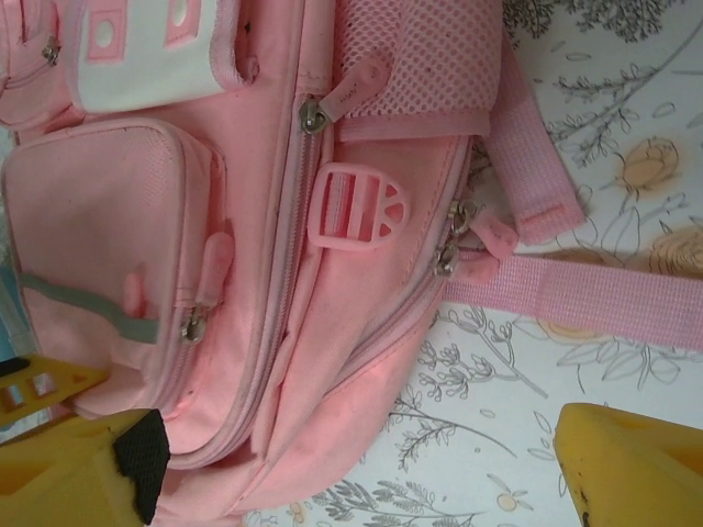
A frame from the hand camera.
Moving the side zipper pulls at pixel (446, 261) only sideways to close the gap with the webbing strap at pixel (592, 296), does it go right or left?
right
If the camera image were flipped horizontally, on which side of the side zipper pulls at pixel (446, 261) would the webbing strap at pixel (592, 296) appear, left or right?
left
